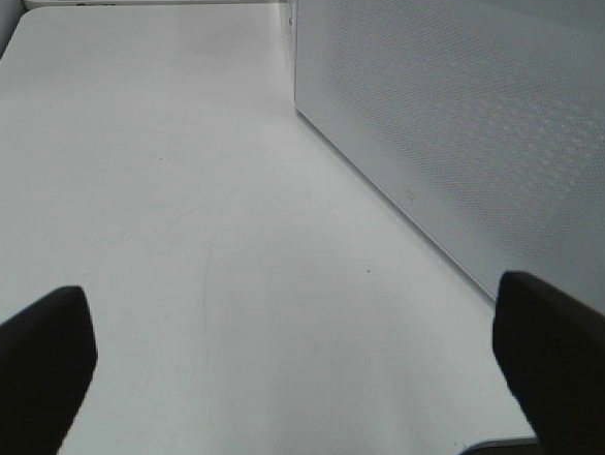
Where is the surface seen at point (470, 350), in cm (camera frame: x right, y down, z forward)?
(11.7, 8.5, 36.3)

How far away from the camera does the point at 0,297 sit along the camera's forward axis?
381mm

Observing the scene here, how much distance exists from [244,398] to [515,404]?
17.6 cm

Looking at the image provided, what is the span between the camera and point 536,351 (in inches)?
4.23

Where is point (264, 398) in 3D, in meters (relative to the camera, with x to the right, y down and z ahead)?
(-0.025, 0.111, 0.338)

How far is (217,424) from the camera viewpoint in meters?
0.326

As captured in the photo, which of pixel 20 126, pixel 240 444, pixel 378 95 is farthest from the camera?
pixel 20 126

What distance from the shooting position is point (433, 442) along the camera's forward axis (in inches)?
12.77

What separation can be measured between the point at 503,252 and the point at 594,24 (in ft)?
0.528

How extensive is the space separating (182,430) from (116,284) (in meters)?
0.125

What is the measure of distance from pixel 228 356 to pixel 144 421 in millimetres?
66

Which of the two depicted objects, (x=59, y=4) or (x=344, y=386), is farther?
(x=59, y=4)

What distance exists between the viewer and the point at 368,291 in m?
0.392

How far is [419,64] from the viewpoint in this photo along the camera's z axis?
346mm

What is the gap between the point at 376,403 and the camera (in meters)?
0.338

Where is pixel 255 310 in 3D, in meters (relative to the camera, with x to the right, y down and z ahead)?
(-0.035, 0.061, 0.379)

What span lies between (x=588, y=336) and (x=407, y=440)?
259mm

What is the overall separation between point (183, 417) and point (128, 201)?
0.655ft

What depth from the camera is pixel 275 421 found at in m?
0.329

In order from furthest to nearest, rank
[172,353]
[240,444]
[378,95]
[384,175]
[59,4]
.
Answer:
[59,4] → [384,175] → [378,95] → [172,353] → [240,444]

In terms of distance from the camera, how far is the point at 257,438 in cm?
32.2

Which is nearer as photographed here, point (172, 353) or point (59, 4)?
point (172, 353)

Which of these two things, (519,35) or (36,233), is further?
(36,233)
